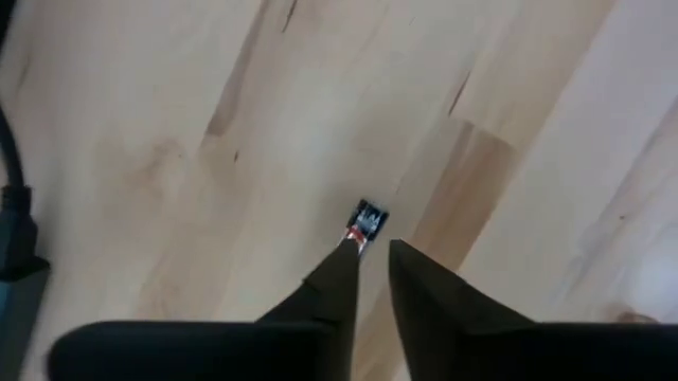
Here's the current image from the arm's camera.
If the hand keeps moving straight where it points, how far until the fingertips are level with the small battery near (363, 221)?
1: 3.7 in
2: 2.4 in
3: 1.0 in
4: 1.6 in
4
